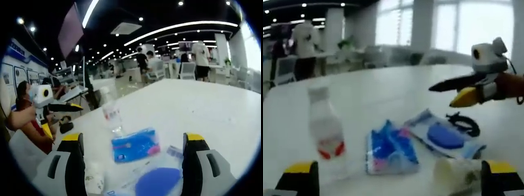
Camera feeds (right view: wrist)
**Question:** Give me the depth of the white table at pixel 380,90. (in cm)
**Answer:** I'd say 67 centimeters.

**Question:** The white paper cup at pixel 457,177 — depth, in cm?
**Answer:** It's 16 centimeters away.

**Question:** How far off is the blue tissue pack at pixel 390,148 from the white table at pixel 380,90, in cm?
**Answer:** About 43 centimeters apart.

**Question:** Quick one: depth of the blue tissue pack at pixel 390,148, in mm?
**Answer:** 267 millimeters from the camera.

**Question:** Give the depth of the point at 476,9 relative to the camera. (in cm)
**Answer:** I'd say 180 centimeters.

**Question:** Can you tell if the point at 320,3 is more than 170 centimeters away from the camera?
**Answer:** yes

